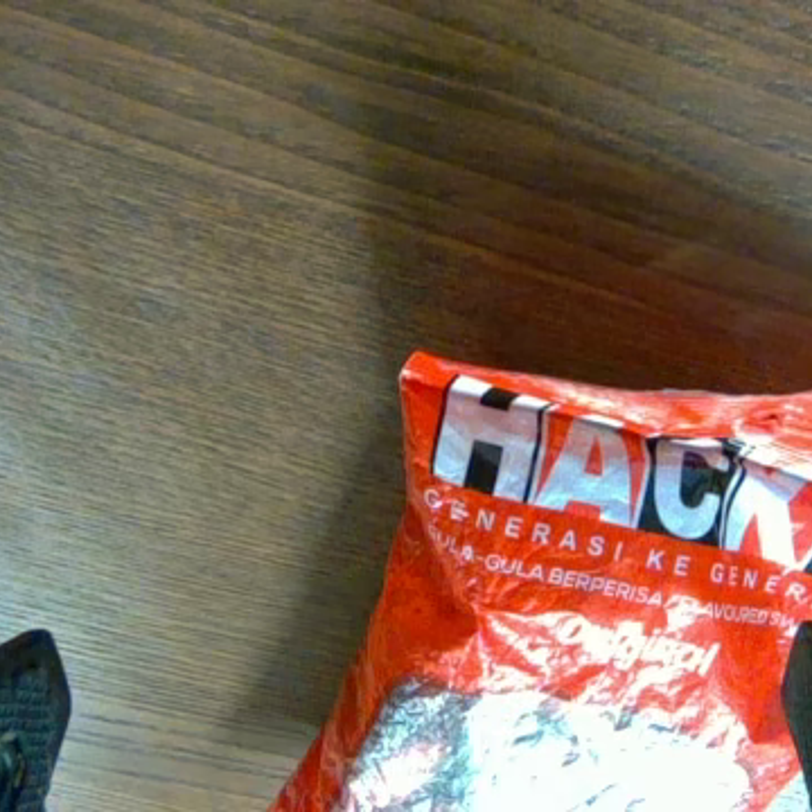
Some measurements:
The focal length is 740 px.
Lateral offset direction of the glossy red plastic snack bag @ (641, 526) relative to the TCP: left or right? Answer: right
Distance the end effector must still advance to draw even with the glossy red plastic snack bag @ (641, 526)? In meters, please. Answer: 0.032
